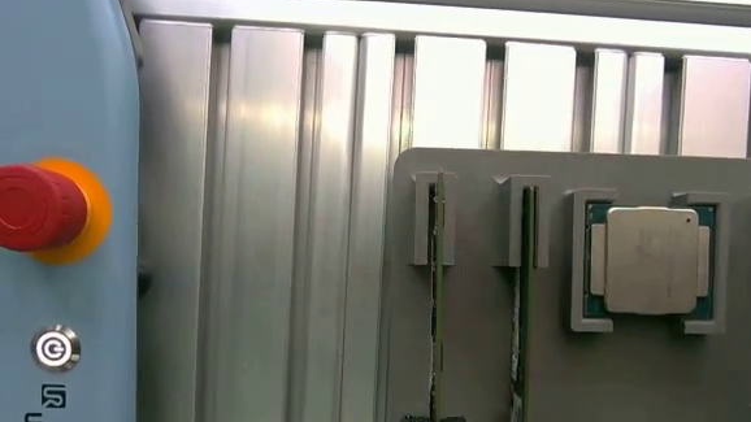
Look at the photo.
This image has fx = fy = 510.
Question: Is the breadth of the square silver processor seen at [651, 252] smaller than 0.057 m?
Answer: Yes.

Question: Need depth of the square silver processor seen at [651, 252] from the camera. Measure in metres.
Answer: 0.205

